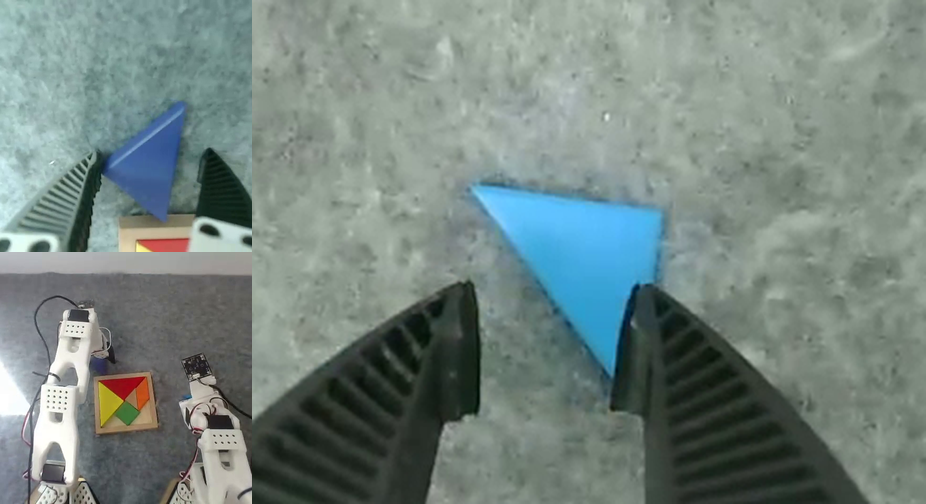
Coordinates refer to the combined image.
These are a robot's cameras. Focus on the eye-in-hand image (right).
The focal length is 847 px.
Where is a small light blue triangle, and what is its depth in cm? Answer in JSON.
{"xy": [580, 245], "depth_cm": 14.9}
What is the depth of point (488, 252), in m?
0.15
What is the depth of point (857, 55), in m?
0.17
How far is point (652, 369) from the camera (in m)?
0.12
